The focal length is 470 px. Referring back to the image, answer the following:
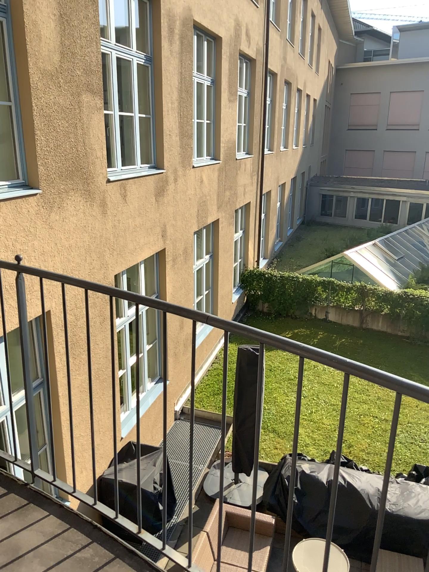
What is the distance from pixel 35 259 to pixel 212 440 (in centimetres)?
396

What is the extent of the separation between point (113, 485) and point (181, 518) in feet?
1.19

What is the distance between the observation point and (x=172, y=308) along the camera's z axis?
1.53 metres

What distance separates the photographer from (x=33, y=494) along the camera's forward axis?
2.09 m

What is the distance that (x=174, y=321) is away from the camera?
151cm

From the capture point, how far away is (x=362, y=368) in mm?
1062

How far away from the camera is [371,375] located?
3.36 ft

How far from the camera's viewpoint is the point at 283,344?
1208mm

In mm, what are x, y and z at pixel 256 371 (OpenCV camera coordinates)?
(118, 245, 1346)

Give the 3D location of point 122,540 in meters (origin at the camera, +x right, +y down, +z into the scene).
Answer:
(-0.36, 1.00, 1.85)

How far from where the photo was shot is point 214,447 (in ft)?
4.91

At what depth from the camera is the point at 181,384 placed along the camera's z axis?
60.4 inches

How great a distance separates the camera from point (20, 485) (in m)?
2.14

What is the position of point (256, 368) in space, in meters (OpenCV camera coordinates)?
(0.12, 0.24, 1.35)
